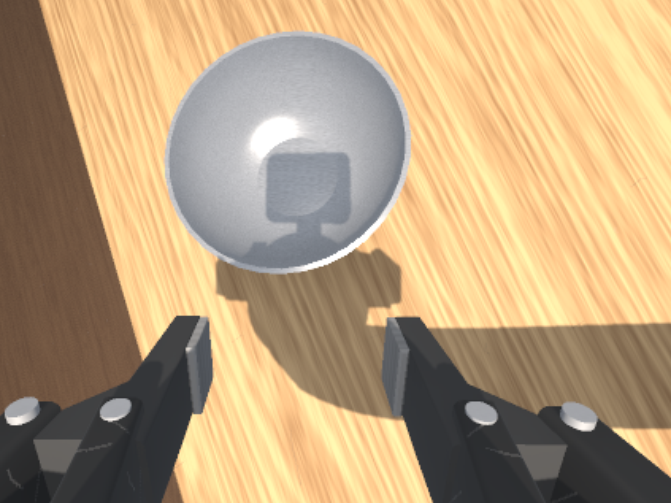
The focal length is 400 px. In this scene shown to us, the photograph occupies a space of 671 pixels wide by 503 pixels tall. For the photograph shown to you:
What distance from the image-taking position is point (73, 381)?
97.3cm

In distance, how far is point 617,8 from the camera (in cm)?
28.0

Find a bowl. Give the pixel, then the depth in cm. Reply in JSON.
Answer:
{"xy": [287, 153], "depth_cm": 28.2}

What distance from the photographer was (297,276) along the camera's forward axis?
0.274 metres

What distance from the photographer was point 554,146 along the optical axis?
272 millimetres

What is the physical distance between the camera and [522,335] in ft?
0.847

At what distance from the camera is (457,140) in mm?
277

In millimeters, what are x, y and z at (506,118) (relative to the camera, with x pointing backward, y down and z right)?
(-277, -87, 109)

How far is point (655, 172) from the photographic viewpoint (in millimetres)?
265

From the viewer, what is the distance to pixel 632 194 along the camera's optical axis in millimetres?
264

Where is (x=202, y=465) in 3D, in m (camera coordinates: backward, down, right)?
(-0.262, 0.146, -0.093)
